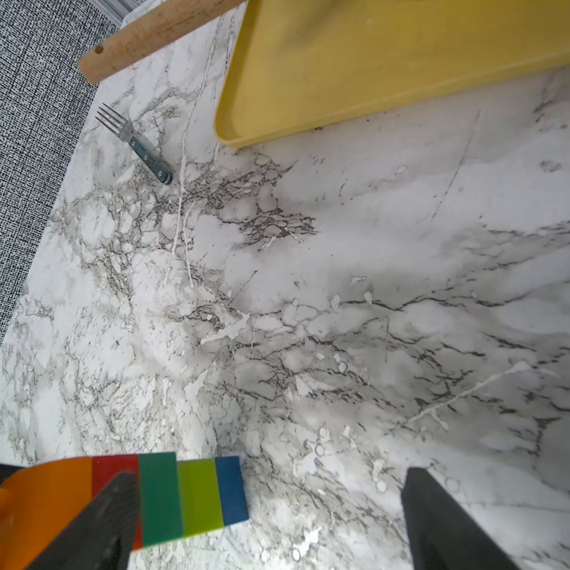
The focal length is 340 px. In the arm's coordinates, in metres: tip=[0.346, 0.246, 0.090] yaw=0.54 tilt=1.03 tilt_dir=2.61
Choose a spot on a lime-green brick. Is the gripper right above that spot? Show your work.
Lime-green brick: at (196, 471)
Where the gripper would land: (382, 479)
Offset right in the image ≈ -0.084 m
Offset up in the image ≈ 0.002 m
Image right, in the arm's axes = (cos(yaw), sin(yaw)) = (cos(0.54), sin(0.54)) = (0.858, 0.514)
Image up, in the arm's axes = (-sin(yaw), cos(yaw)) = (-0.514, 0.858)
Move = offset right × image right + offset up × image up = -0.084 × (0.858, 0.514) + 0.002 × (-0.514, 0.858) = (-0.073, -0.041) m
Target = tip + move = (0.346, 0.246) + (-0.073, -0.041) = (0.273, 0.205) m
Distance to move = √((-0.073)² + (-0.041)²) = 0.084 m
Lined up (within 0.02 m)? 0.084 ≥ 0.02, so no
